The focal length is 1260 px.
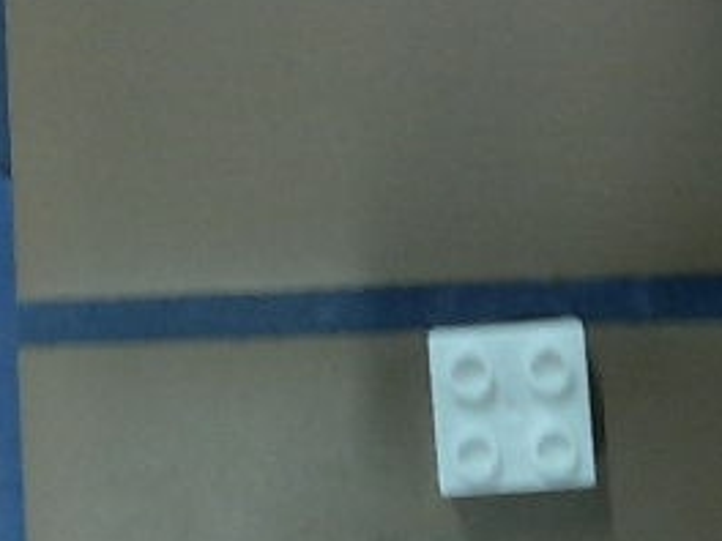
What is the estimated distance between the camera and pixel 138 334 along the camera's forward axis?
0.278 metres

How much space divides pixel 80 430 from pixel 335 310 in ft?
0.201

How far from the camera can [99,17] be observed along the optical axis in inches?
10.93

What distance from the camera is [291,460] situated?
0.899 ft

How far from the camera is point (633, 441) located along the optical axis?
0.869 ft

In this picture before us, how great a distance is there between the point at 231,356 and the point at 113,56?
68mm

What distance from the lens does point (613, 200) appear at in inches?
10.43

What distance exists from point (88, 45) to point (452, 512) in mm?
126

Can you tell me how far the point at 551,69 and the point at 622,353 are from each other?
0.203 feet

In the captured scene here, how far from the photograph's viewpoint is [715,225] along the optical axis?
26.2 cm

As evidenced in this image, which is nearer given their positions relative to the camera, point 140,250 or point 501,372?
point 501,372

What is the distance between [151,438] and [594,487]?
0.096 m

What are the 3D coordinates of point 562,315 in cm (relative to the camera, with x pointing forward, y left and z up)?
(26.6, -4.3, -1.0)

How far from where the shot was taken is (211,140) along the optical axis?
275 mm

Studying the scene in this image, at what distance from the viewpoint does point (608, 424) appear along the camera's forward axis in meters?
0.265

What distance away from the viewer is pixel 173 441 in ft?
0.909

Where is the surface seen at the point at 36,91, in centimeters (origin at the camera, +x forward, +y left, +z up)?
(27.9, 6.8, 3.8)

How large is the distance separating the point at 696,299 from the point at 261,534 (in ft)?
0.349

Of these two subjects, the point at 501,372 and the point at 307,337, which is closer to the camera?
the point at 501,372

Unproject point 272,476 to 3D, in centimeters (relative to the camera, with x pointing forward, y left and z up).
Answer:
(27.5, 1.9, -4.5)
